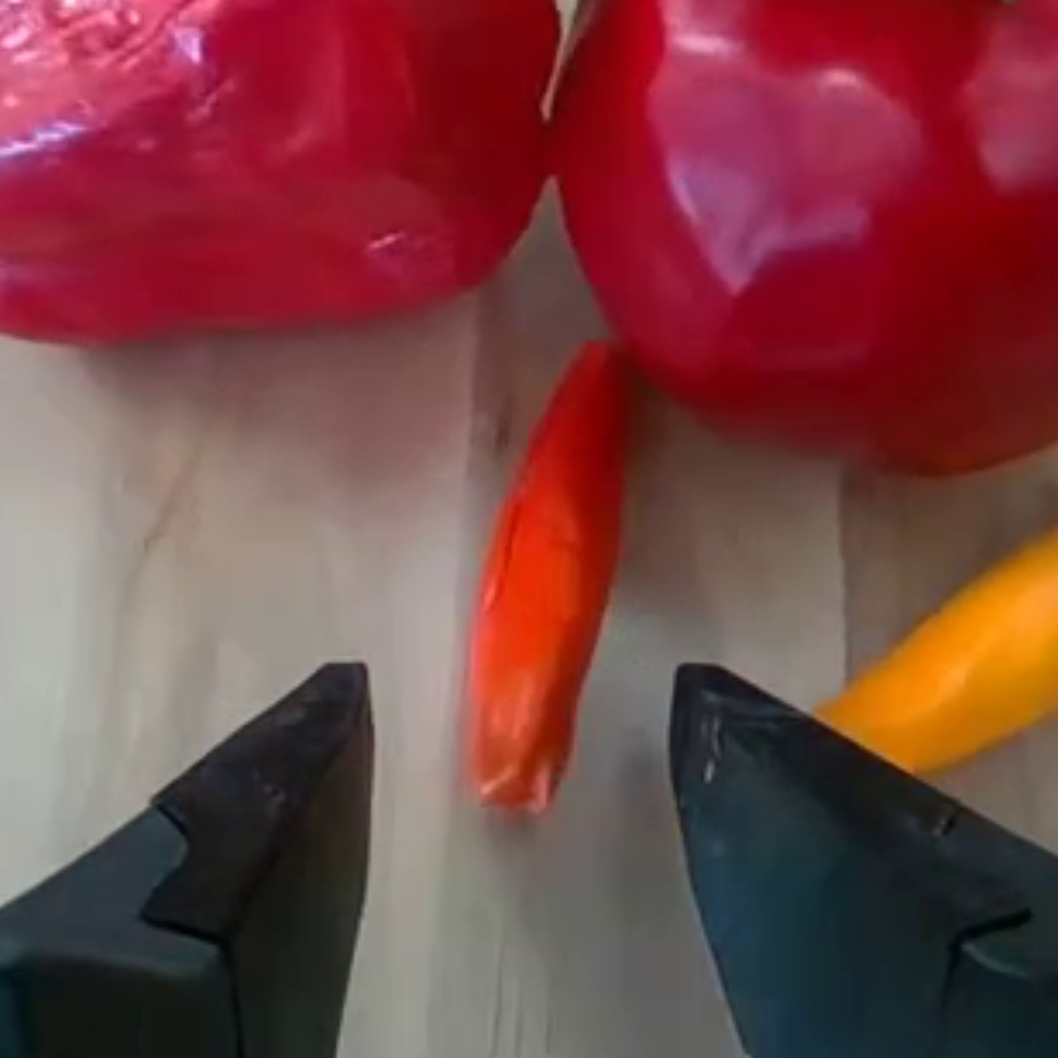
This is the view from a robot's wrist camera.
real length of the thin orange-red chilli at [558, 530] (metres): 0.05
